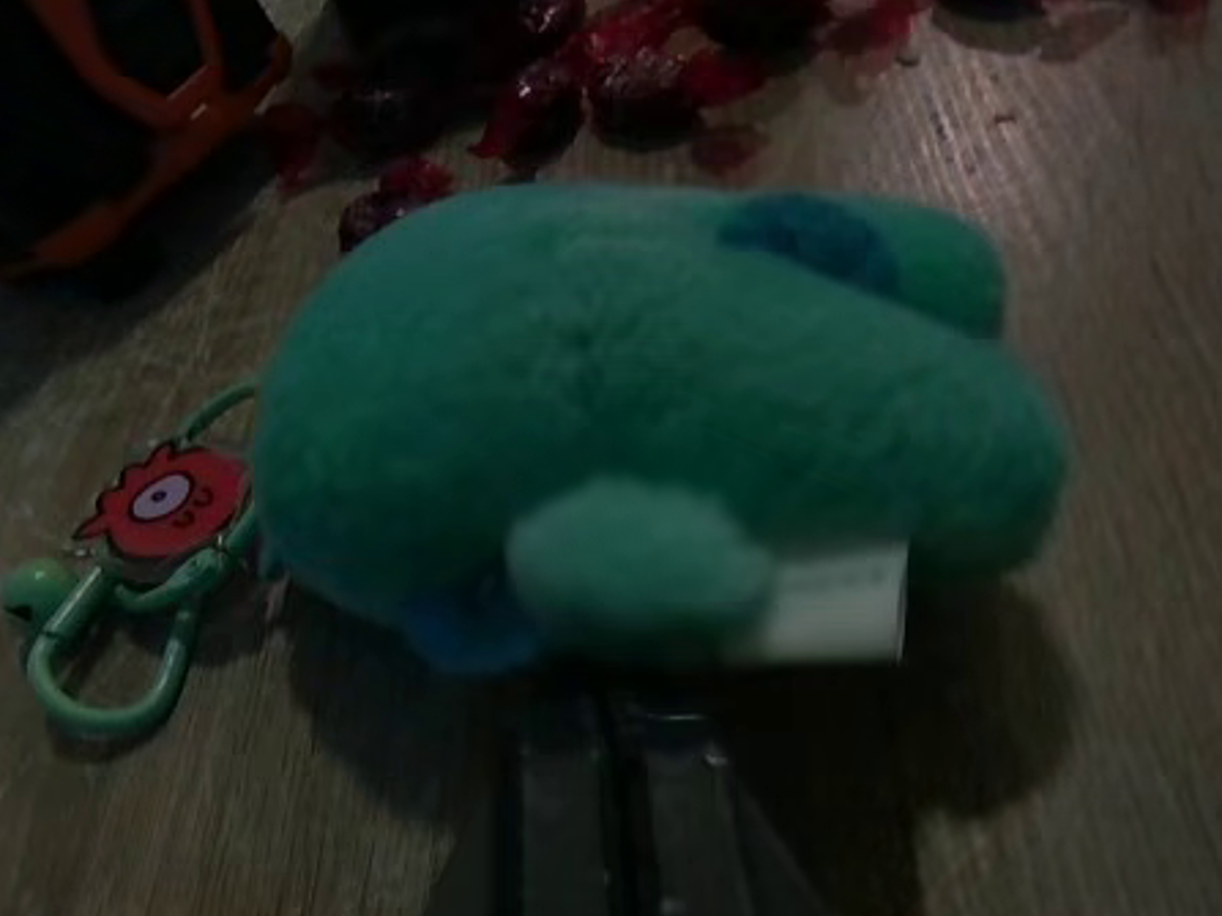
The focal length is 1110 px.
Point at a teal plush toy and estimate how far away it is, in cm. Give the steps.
Pixel: (561, 408)
Edges: (256, 440), (1048, 406)
Size in the image = √((1048 - 256)² + (440 - 406)²) = 793 px
True size ≈ 8.2 cm
Distance = focal length × true size / size in the image = 1110 × 8.2 / 793 = 11.5 cm
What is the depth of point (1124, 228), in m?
0.16
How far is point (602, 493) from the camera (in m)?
0.11
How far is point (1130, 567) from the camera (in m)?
0.12
